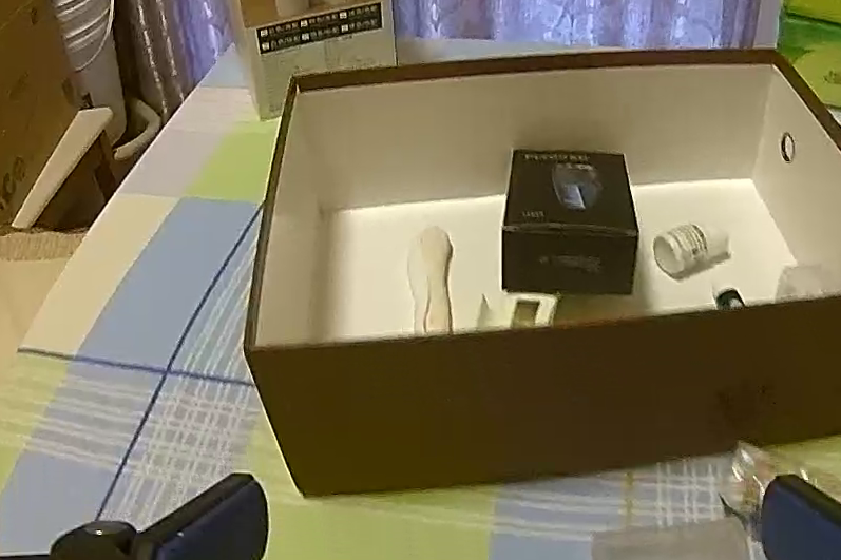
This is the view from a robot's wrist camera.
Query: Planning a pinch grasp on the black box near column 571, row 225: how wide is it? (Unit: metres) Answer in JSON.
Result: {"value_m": 0.078}
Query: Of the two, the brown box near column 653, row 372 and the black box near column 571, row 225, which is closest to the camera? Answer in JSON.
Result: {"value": "brown box"}
